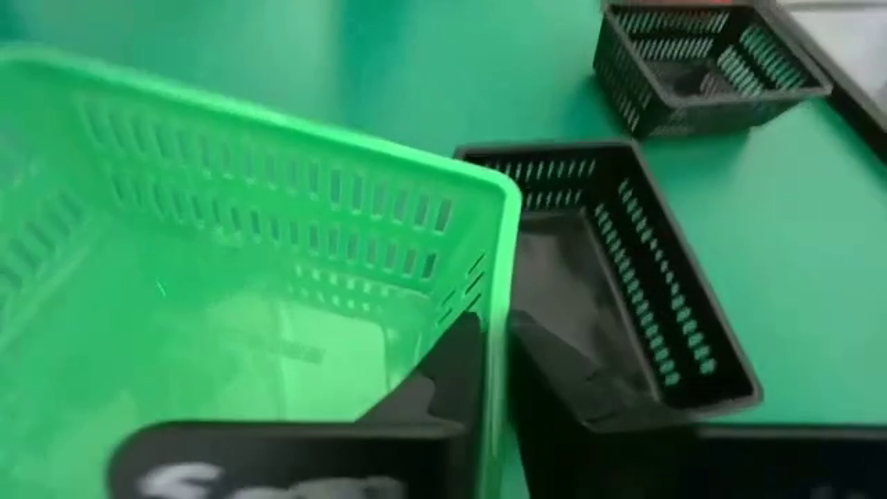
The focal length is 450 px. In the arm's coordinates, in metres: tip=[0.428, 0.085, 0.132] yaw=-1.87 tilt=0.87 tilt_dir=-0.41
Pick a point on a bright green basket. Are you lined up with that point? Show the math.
Bright green basket: pixel (251, 251)
Spot straight below the gripper: (487, 328)
Offset right in the picture: about -0.078 m
Offset up in the picture: about 0.046 m
Picture right, in the arm's axes = (cos(yaw), sin(yaw)) = (cos(-1.87), sin(-1.87)) = (-0.295, -0.956)
Picture up, in the arm's axes = (-sin(yaw), cos(yaw)) = (0.956, -0.295)
Move = offset right * picture right + offset up * picture up = -0.078 * (-0.295, -0.956) + 0.046 * (0.956, -0.295) = (0.067, 0.061) m
Target = tip + move = (0.428, 0.085) + (0.067, 0.061) = (0.495, 0.146) m
Distance to move = sqrt(0.067^2 + 0.061^2) = 0.091 m
Lined up (within 0.02 m)? 0.091 >= 0.02, so no
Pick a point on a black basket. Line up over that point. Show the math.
Black basket: pixel (700, 69)
Spot straight below the gripper: (487, 328)
Offset right in the picture: about 0.237 m
Offset up in the picture: about 0.299 m
Picture right, in the arm's axes = (cos(yaw), sin(yaw)) = (cos(-1.87), sin(-1.87)) = (-0.295, -0.956)
Picture up, in the arm's axes = (-sin(yaw), cos(yaw)) = (0.956, -0.295)
Move = offset right * picture right + offset up * picture up = 0.237 * (-0.295, -0.956) + 0.299 * (0.956, -0.295) = (0.216, -0.315) m
Target = tip + move = (0.428, 0.085) + (0.216, -0.315) = (0.644, -0.230) m
Distance to move = sqrt(0.216^2 + (-0.315)^2) = 0.382 m
Lined up to begin with (within 0.02 m)? 0.382 >= 0.02, so no
